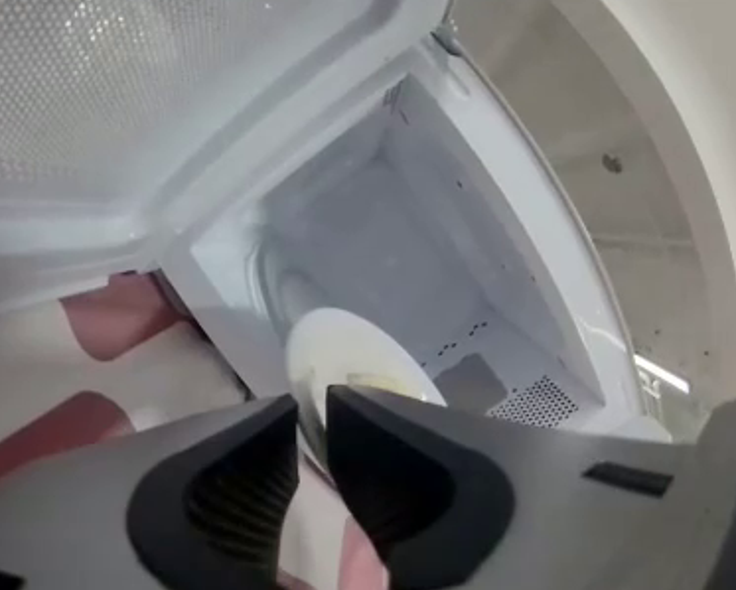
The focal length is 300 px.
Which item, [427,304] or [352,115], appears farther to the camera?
[427,304]

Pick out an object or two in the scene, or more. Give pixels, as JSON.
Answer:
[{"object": "plate", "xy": [354, 352]}]

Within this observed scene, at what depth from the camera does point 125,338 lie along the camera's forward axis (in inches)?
5.24

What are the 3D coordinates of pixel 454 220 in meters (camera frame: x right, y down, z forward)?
(0.112, -0.092, 0.373)

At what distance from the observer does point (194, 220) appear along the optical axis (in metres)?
0.152

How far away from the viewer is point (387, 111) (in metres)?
0.204

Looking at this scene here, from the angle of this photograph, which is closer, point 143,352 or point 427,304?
point 143,352

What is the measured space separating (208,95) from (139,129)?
2.9cm

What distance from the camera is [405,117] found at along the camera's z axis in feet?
0.696

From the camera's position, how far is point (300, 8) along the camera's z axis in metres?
0.073

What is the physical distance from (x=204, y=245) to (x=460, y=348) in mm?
361

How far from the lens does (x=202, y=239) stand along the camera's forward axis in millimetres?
171

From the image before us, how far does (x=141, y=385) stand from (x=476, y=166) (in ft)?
0.757

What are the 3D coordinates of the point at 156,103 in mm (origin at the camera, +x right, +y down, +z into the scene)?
(-69, -63, 70)

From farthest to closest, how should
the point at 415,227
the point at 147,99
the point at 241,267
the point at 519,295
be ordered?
the point at 415,227 > the point at 519,295 > the point at 241,267 > the point at 147,99

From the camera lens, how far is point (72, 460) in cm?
4.7

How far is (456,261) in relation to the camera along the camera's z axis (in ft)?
1.391

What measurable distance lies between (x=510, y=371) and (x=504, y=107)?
26.7 cm
